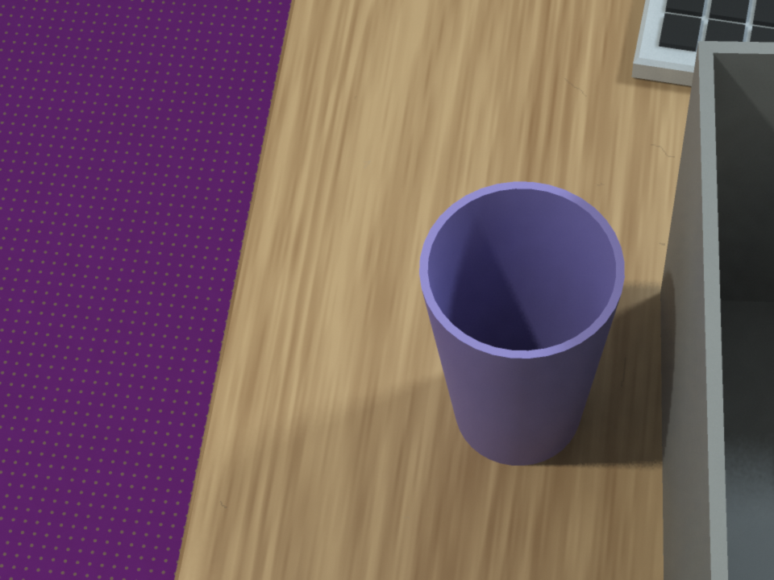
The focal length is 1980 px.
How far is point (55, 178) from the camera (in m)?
1.758
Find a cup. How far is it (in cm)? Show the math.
Pixel: (520, 299)
Edges: (422, 291), (603, 349)
Span in pixels = √((603 − 422)² + (349 − 291)²) = 190 px
Physical span ≈ 6.8 cm
Depth = focal length × physical span / span in pixels = 1980 × 6.8 / 190 = 70.9 cm
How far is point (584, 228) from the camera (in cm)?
70.8
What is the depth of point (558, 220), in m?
0.715
